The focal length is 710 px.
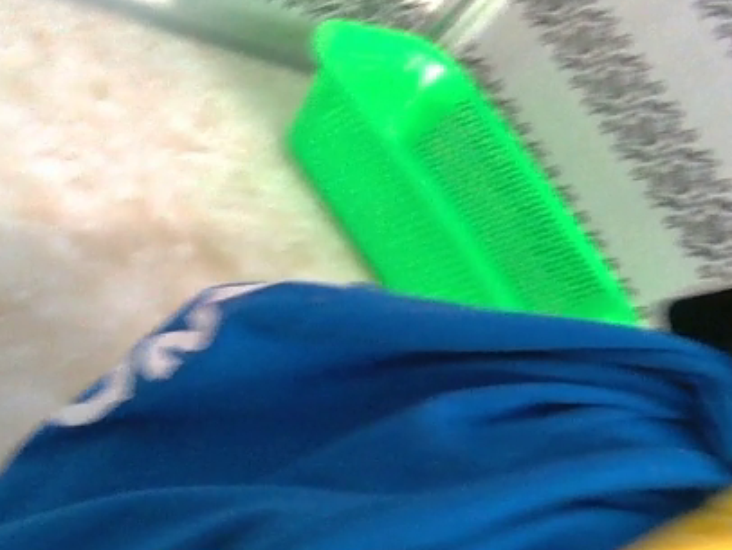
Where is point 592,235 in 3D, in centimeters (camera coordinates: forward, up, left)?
(73.7, 4.2, -23.9)

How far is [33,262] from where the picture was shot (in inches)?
15.37

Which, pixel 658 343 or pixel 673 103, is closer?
pixel 658 343

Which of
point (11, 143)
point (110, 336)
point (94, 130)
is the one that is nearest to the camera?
point (110, 336)

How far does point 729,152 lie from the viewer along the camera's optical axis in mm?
649

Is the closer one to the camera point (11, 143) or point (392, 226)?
point (11, 143)

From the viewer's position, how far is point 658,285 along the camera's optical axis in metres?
0.692

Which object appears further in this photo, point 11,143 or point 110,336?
point 11,143

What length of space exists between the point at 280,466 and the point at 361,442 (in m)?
0.028

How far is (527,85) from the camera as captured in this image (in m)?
0.781

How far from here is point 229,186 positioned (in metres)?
0.544

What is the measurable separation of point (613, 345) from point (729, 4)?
1.945 feet

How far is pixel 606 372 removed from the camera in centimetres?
19.4

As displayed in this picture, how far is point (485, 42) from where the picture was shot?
812 millimetres

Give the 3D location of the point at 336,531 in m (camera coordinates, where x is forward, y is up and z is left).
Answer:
(0.148, -0.055, 0.006)

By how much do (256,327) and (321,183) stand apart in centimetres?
39.3

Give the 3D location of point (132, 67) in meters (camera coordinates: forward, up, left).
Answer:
(0.550, 0.151, 0.171)

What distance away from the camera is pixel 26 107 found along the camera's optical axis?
45.5cm

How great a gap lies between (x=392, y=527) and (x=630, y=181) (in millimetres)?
636

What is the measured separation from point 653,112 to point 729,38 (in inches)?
3.57

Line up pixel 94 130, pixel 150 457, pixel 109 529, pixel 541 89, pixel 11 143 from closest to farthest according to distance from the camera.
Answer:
pixel 109 529, pixel 150 457, pixel 11 143, pixel 94 130, pixel 541 89

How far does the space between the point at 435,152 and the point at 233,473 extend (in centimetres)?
60.4

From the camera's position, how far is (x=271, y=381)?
0.218 metres
